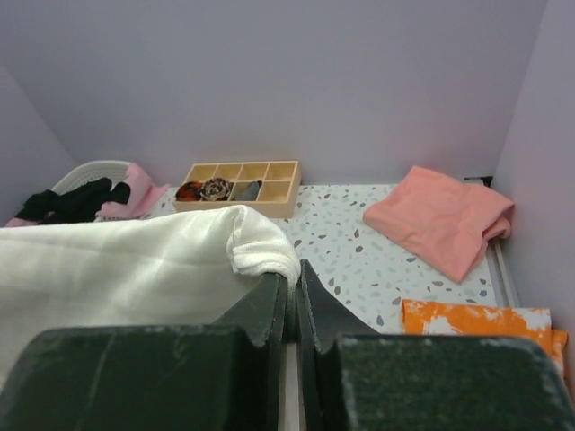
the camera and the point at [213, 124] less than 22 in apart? nope
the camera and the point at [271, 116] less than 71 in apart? yep
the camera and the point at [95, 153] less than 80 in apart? yep
